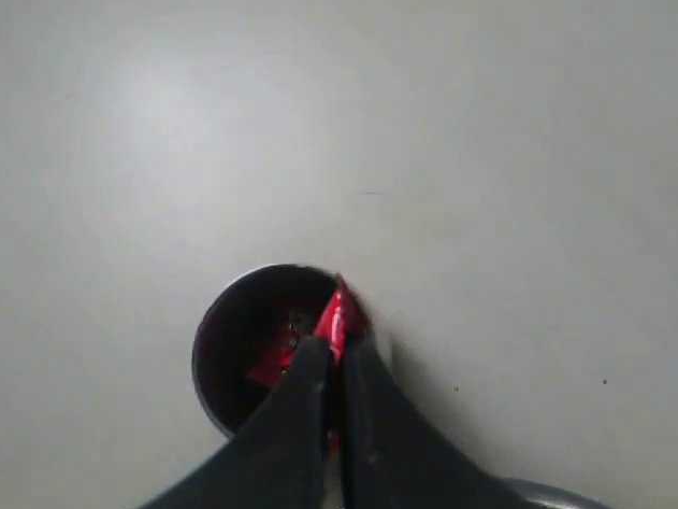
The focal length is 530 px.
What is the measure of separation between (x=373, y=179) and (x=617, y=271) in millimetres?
127

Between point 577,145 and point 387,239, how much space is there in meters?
0.109

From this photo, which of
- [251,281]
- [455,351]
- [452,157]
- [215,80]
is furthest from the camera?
[215,80]

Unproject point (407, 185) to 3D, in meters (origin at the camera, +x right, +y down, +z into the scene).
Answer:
(0.037, -0.037, 0.280)

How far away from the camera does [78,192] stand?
0.305 metres

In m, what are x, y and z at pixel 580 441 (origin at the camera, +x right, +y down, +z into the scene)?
(0.107, 0.082, 0.240)

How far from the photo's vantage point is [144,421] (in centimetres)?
26.7

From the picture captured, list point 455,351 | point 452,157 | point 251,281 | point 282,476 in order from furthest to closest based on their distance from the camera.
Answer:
point 452,157 > point 455,351 > point 251,281 > point 282,476

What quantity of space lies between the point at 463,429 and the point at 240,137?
7.60 inches

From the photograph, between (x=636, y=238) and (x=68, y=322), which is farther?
(x=68, y=322)

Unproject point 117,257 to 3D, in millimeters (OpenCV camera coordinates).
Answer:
(-121, 2, 291)

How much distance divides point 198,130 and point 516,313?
7.88 inches

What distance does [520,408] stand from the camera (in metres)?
0.246

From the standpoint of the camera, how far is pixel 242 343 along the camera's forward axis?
0.220 metres

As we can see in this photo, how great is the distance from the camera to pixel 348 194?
28.3 cm

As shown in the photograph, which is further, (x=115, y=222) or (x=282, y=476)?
(x=115, y=222)

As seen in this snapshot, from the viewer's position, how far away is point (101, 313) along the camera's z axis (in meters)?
0.284

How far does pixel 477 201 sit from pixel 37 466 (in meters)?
0.257

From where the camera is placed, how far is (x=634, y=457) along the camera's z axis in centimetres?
23.6

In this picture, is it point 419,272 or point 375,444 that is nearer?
point 375,444

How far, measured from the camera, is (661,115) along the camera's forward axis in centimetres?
27.2

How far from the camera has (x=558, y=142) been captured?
275mm

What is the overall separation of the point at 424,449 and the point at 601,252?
0.218 m
